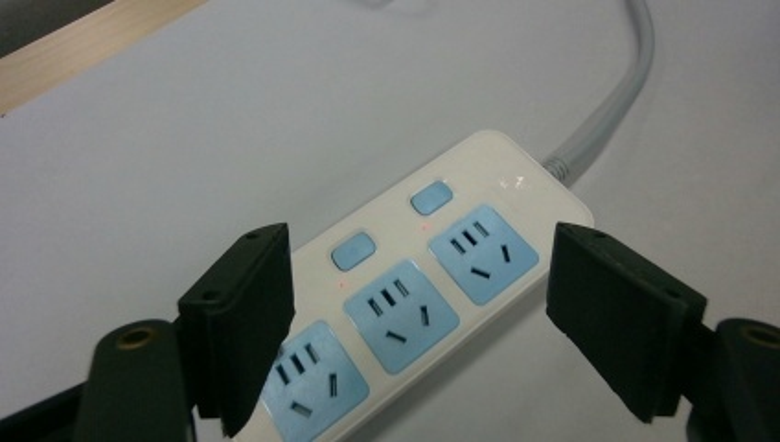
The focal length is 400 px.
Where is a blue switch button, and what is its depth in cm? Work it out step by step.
Pixel: (435, 196)
Edges: (415, 209), (447, 188)
Apparent size = sqrt((447 - 415)^2 + (209 - 188)^2) = 38 px
True size: about 1.8 cm
Distance = focal length * true size / apparent size = 400 * 1.8 / 38 = 18.9 cm
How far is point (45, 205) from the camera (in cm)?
22.3
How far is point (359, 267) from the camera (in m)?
0.17
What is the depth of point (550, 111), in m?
0.23
